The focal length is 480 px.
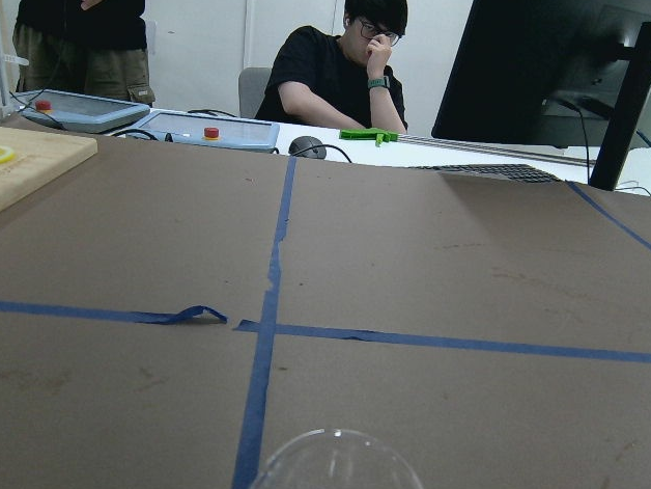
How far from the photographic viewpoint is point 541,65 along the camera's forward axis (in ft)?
2.31

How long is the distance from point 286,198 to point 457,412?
31.4 cm

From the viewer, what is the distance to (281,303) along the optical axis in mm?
334

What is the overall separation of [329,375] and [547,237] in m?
0.34

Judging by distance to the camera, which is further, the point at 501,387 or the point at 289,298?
the point at 289,298

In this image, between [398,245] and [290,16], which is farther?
[290,16]

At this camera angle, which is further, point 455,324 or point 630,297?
point 630,297

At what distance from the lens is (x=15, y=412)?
0.22 m

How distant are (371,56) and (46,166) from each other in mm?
1197

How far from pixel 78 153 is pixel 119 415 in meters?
0.38

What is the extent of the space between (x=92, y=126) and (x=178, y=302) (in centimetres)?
80.9

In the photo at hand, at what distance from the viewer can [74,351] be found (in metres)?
0.27

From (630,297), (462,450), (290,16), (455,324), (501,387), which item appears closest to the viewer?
(462,450)

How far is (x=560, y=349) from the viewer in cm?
32.6

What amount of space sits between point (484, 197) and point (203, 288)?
0.40 meters

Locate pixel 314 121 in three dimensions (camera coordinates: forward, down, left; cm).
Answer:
(143.3, -36.6, 3.3)

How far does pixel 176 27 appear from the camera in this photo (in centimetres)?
231.2

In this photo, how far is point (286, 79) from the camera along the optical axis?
1.46 m

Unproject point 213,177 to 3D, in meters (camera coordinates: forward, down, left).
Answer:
(0.549, -0.077, 0.129)

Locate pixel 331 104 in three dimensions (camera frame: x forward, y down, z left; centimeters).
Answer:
(149.8, -43.8, -1.8)

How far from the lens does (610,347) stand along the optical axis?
335 millimetres

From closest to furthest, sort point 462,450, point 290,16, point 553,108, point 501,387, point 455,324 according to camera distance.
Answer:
point 462,450 < point 501,387 < point 455,324 < point 553,108 < point 290,16

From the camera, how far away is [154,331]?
11.43 inches
